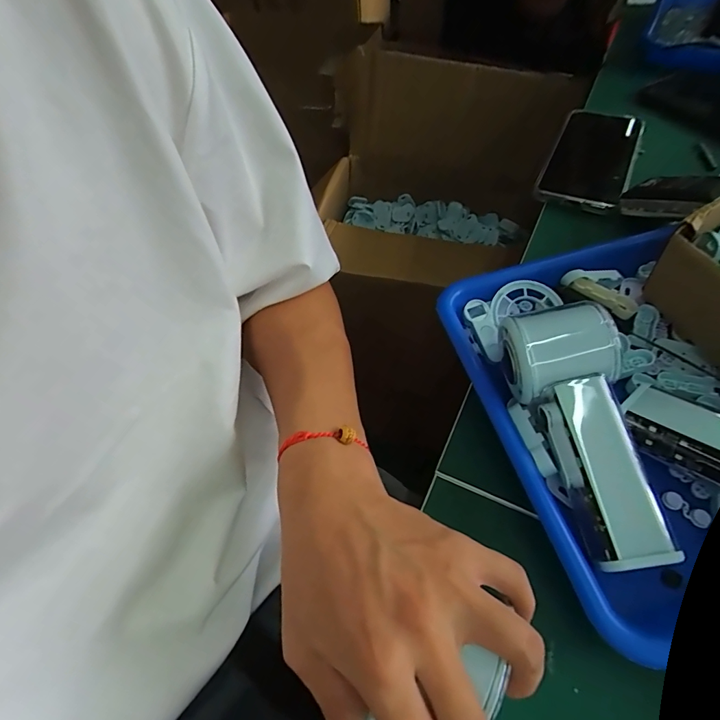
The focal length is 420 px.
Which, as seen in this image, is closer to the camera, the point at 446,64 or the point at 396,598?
the point at 396,598

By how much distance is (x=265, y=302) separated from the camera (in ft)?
0.906

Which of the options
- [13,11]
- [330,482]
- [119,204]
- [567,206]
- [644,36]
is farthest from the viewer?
[644,36]

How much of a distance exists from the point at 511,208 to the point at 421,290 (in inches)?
12.66

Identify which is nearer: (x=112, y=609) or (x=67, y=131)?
(x=67, y=131)

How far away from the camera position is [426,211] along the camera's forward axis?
864 millimetres

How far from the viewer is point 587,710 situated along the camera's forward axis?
205mm

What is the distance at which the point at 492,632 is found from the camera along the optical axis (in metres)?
0.164

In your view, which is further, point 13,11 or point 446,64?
point 446,64

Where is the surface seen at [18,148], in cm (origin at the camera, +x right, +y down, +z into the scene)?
(-11.1, -6.9, 13.7)

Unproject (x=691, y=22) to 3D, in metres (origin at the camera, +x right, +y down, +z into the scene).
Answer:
(0.406, -0.413, 0.518)

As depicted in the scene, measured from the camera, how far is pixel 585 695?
0.207 metres

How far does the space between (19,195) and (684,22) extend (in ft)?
2.422

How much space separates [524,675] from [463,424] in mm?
154

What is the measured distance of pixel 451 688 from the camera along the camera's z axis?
155mm

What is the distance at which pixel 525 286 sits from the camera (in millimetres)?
321

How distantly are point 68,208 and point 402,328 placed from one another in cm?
55.1

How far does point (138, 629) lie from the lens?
22.3cm

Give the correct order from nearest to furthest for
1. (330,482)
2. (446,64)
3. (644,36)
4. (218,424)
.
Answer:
(330,482), (218,424), (644,36), (446,64)

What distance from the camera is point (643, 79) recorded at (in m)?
0.505

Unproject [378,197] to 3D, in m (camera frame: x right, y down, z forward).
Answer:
(0.039, -0.336, 0.878)

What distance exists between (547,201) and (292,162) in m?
0.272

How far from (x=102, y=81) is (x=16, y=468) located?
0.148 m
